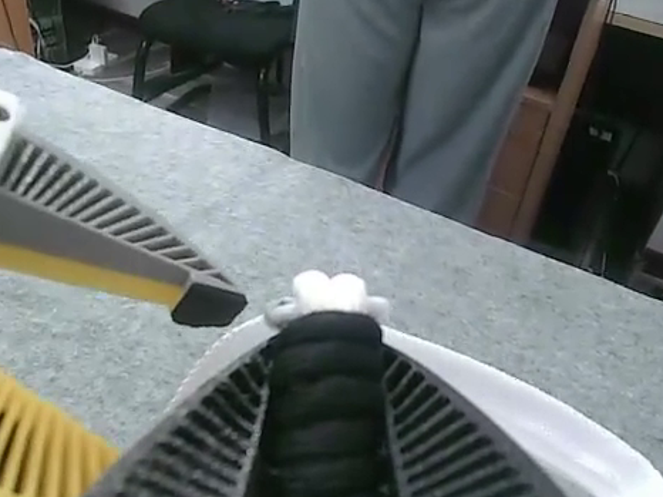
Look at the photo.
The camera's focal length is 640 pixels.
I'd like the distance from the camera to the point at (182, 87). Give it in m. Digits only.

1.926

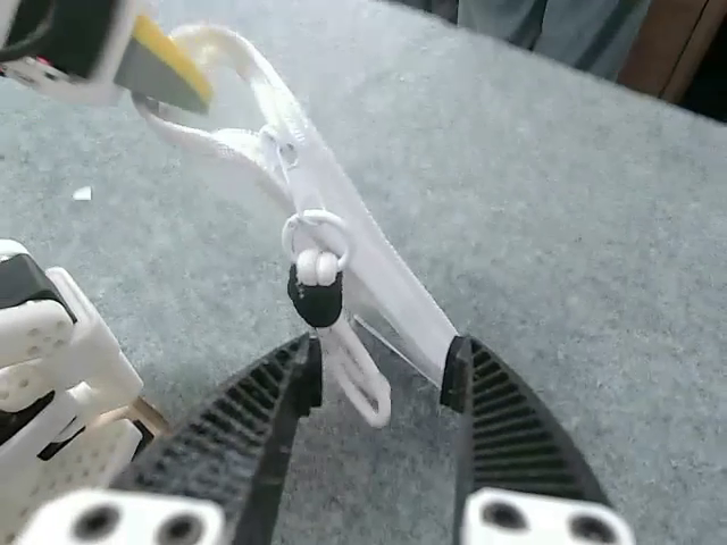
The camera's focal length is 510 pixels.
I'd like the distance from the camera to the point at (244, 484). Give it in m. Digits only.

0.085

